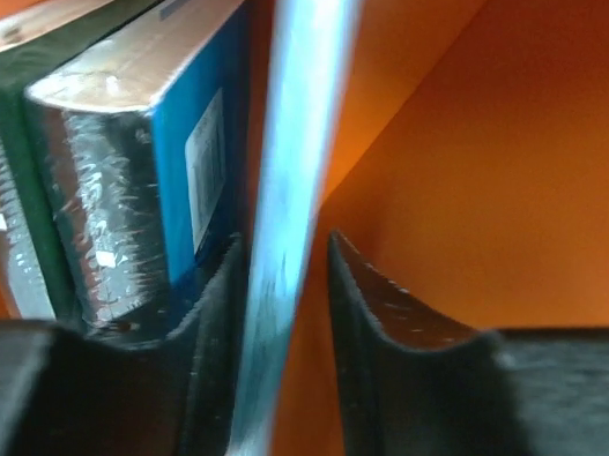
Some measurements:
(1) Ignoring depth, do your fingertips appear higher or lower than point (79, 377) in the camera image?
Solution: higher
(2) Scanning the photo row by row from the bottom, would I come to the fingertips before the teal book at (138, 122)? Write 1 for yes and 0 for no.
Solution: 1
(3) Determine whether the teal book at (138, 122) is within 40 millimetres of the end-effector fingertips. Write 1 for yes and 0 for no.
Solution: 0
